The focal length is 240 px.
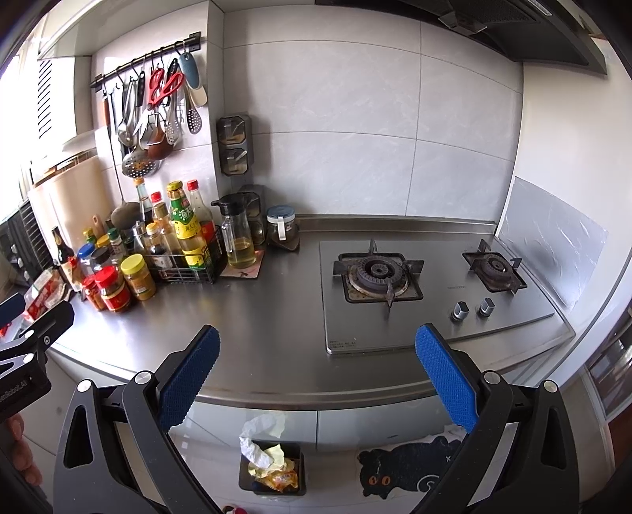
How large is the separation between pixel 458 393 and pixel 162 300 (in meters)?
0.650

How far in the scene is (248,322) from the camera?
495 mm

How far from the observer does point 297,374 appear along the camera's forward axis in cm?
39.9

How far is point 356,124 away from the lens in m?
0.636

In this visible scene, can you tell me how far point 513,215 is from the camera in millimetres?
711

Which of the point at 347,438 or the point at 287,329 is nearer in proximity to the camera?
the point at 287,329

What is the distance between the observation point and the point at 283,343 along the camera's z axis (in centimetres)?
45.3

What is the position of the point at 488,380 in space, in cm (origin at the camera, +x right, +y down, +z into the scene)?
(6.2, 4.3, 6.2)

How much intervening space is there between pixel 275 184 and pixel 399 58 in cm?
56.9

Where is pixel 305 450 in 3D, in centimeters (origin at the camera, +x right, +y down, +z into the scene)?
(-3.9, 77.3, 76.3)

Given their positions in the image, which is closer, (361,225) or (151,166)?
(151,166)

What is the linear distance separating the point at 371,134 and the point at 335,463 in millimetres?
1287

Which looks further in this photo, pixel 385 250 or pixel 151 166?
pixel 385 250

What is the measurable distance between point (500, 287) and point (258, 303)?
668 mm

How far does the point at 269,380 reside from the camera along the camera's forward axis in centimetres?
38.6

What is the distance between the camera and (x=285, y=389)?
14.68 inches

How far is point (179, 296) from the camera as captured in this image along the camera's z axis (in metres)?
0.552
